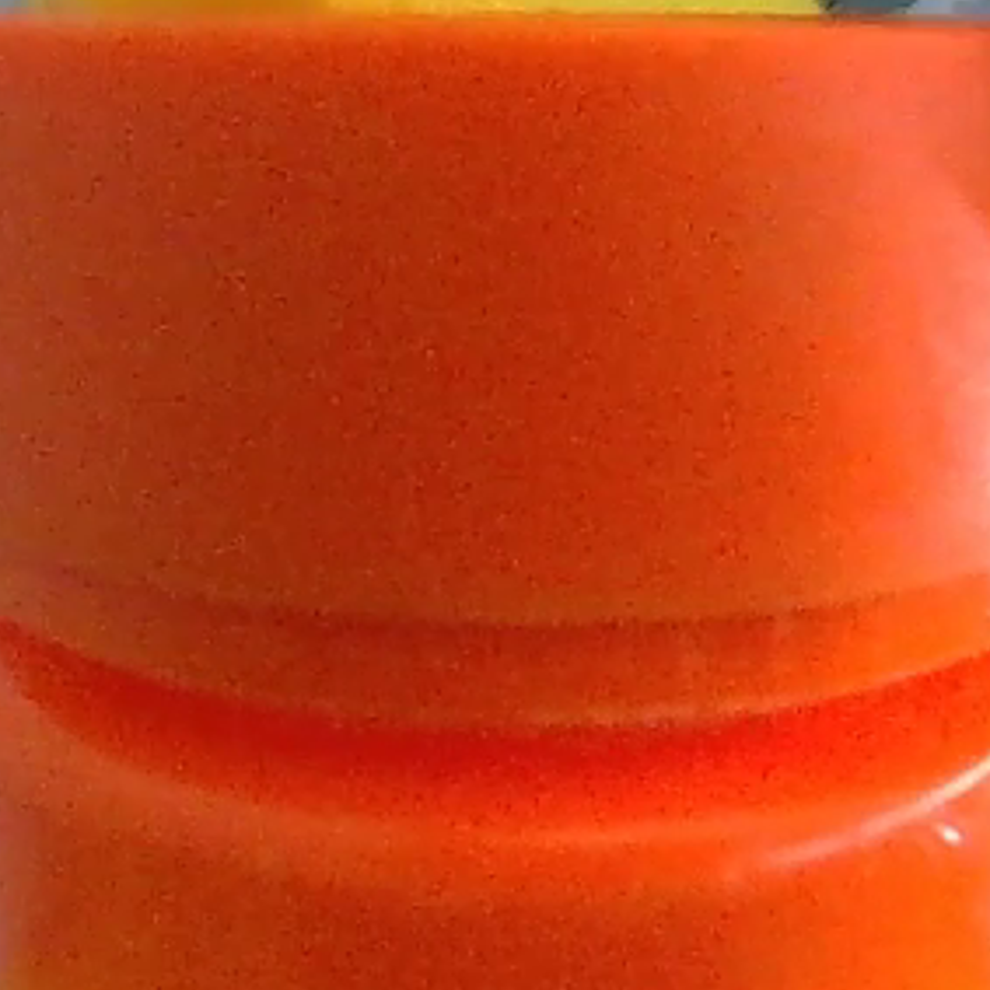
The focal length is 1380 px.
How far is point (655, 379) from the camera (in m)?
0.039
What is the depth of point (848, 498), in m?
0.042
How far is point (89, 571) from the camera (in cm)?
4.6
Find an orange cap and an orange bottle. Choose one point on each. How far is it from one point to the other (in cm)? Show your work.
Orange cap: pixel (474, 369), depth ≈ 3.9 cm
Orange bottle: pixel (519, 474), depth ≈ 4.0 cm
Offset in the image plane ≈ 0.3 cm
Depth offset = 4.0 − 3.9 = 0.1 cm
Distance = √(offset in the image plane² + depth offset²) = √(0.3² + 0.1²) = 0.3 cm
